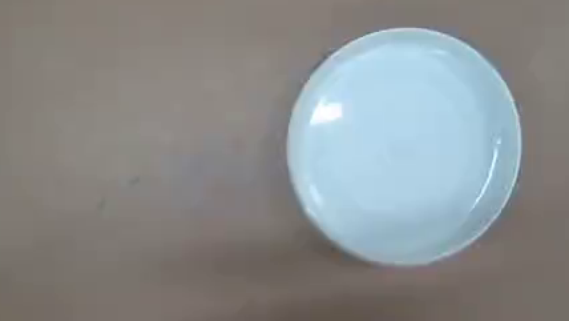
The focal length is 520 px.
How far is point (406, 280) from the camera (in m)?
0.429
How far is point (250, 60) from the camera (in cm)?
40.8
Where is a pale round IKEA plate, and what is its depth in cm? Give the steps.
Position in the image: (404, 135)
Edges: (404, 28), (404, 264)
Apparent size = 264 - 28 = 236 px
Actual size ≈ 18.6 cm
Depth = focal length · actual size / apparent size = 520 · 18.6 / 236 = 41.0 cm
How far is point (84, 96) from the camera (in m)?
0.406
